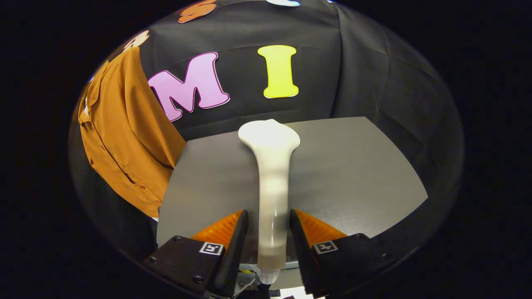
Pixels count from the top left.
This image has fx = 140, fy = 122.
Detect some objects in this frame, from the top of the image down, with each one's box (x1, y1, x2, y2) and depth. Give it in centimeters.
- yellow letter I: [258, 45, 298, 98], 42.8 cm
- pink letter M: [148, 52, 229, 122], 42.8 cm

